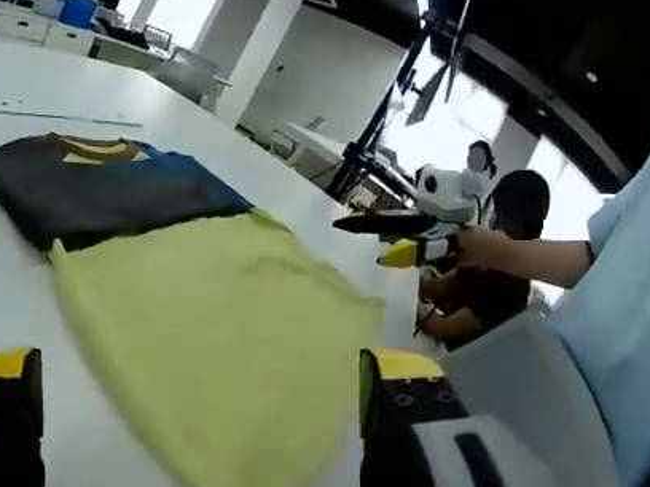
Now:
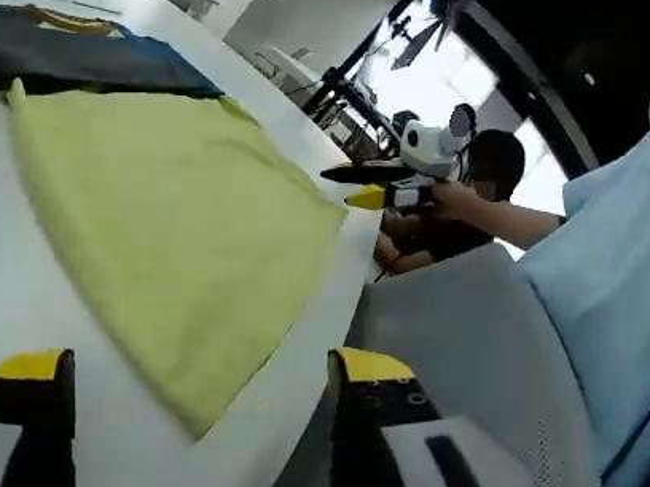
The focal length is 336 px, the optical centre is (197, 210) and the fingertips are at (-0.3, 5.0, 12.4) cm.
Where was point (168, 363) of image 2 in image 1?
out of view
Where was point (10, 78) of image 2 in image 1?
[51, 238]
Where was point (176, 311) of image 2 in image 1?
[229, 446]
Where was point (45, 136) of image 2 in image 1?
[93, 300]
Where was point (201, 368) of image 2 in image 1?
out of view
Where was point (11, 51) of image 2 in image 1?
[48, 204]
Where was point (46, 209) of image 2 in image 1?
[99, 366]
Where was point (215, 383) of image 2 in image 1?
out of view
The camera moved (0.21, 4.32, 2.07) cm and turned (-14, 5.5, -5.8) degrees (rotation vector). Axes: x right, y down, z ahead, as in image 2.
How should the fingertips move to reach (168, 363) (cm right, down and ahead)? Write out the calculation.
Match in image 1: out of view, so can't triangulate
Estimated depth ≈ 14.2 cm
Right of the camera ≈ -1.4 cm
Down from the camera ≈ 7.0 cm
Offset = (right, down, depth) - fingertips = (-1.4, 7.0, 14.2) - (-0.3, 5.0, 12.4) = (-1.1, 2.0, 1.8) cm
Would the fingertips close on that exact spot? no
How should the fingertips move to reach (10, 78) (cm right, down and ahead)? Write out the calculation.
Match in image 1: (51, 238)
Lens distortion: too large to triangulate
Estimated depth ≈ 19.4 cm
Right of the camera ≈ -13.0 cm
Down from the camera ≈ -9.1 cm
Offset = (right, down, depth) - fingertips = (-13.0, -9.1, 19.4) - (-0.3, 5.0, 12.4) = (-12.7, -14.1, 7.0) cm
Would the fingertips close on that exact spot? no
